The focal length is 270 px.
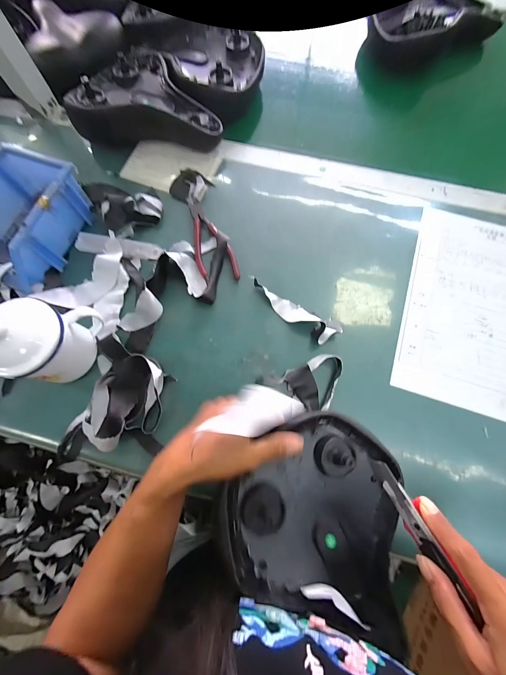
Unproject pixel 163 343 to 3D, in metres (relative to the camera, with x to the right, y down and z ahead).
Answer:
(-0.121, 0.009, 0.365)

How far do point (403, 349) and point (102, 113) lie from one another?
585 mm

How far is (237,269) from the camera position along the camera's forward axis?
38.8cm

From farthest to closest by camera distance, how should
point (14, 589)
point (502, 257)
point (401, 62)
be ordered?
1. point (14, 589)
2. point (401, 62)
3. point (502, 257)

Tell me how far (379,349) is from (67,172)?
0.492 metres

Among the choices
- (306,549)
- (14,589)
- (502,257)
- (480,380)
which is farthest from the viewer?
(14,589)

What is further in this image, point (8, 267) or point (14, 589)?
point (14, 589)

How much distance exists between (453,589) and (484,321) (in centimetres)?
32.0

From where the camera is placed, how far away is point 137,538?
231mm

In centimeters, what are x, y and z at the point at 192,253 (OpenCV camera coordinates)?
(-8.9, -12.5, 39.8)

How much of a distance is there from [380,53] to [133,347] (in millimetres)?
774

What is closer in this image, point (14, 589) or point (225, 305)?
point (225, 305)

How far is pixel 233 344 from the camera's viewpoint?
36.4 centimetres

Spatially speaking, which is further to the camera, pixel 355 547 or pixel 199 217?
pixel 199 217

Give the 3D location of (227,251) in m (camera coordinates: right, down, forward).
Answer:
(-0.038, -0.127, 0.396)

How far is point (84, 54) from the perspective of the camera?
0.471m

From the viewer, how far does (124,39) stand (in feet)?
1.695

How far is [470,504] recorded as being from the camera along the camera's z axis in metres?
0.315

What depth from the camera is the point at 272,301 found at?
0.376m

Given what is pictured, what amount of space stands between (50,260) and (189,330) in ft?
0.730

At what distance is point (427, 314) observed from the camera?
37.8cm

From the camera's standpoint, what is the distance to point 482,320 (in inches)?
14.80

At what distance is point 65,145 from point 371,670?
83.1 centimetres
